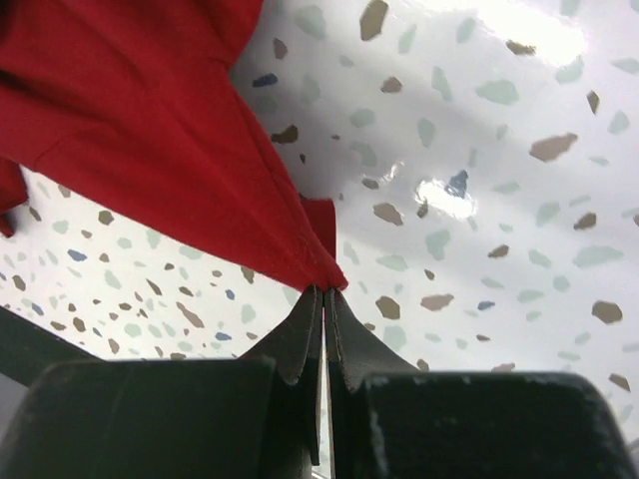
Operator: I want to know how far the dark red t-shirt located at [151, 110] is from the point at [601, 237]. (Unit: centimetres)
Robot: Approx. 27 cm.
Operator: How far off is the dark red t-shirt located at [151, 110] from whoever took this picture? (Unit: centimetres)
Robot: Approx. 23 cm.
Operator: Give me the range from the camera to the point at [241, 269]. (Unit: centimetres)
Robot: Approx. 30 cm.
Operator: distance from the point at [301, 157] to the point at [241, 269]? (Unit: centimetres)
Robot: Approx. 11 cm.
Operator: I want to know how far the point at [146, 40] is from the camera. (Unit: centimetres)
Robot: Approx. 21 cm.
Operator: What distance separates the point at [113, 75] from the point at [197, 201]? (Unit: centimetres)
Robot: Approx. 9 cm.
